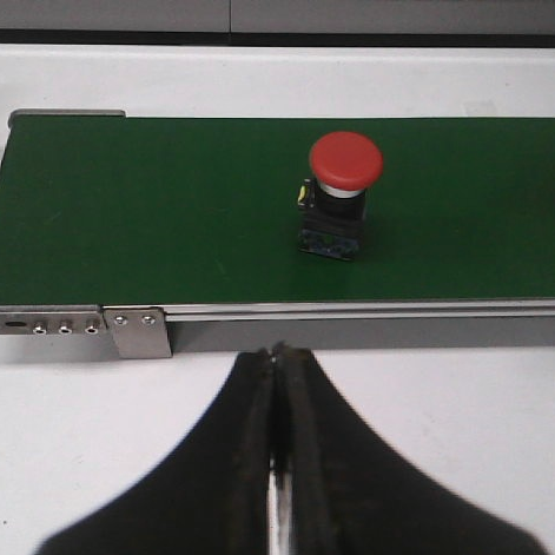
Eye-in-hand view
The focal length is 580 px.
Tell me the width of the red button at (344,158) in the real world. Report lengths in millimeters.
37 millimeters wide.

